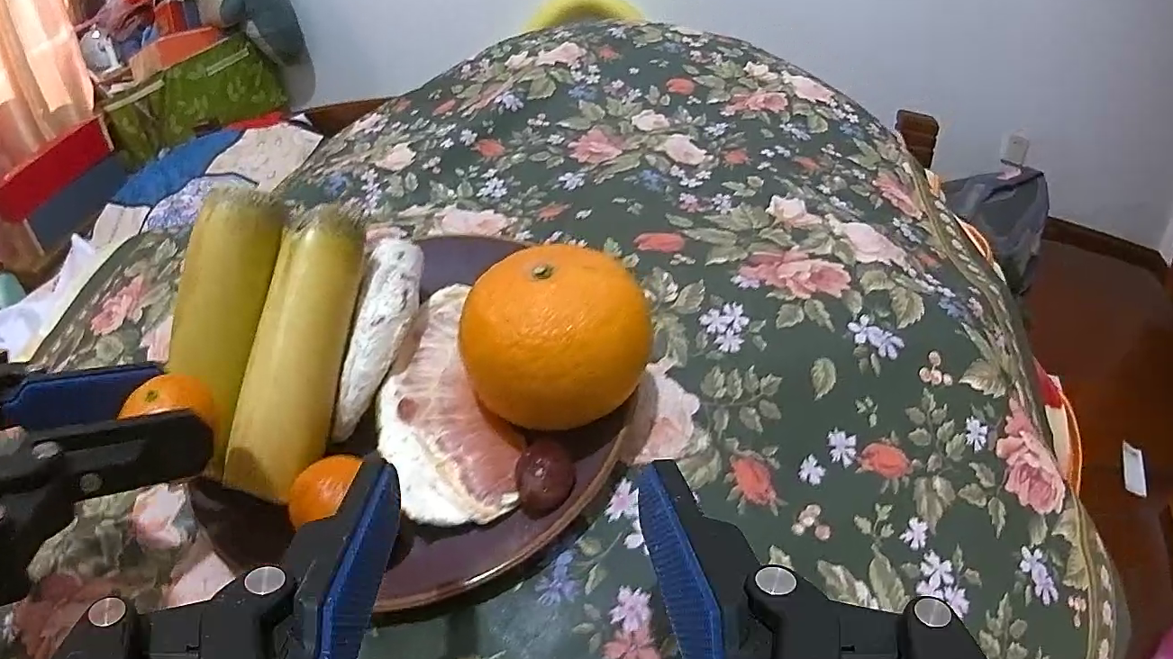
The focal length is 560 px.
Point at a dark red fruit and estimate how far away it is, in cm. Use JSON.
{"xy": [543, 473], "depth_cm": 17.5}
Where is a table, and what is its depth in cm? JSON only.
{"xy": [802, 281], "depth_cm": 25.0}
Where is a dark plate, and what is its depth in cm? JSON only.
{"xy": [514, 542], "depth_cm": 16.5}
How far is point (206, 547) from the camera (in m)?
0.186
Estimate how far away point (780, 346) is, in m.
0.219
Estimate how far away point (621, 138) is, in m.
0.441
